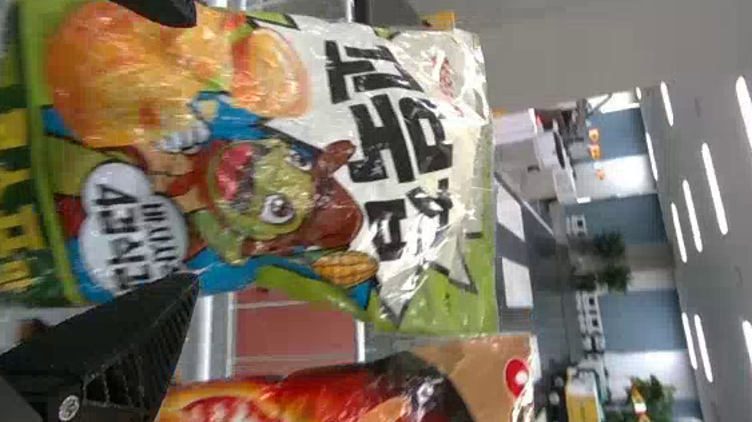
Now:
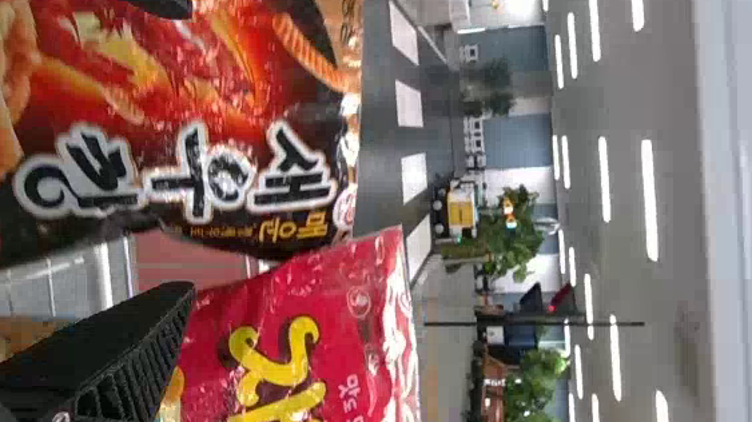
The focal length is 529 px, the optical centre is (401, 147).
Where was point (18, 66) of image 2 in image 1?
out of view
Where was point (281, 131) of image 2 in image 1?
out of view
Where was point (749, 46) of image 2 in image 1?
out of view
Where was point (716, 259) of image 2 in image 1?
out of view
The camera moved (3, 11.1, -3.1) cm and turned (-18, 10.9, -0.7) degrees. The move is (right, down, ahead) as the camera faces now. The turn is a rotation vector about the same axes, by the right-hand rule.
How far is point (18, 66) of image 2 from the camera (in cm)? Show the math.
In image 1: out of view, so can't triangulate
Depth ≈ 20.6 cm
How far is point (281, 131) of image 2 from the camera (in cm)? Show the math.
In image 1: out of view, so can't triangulate
Depth ≈ 24.5 cm
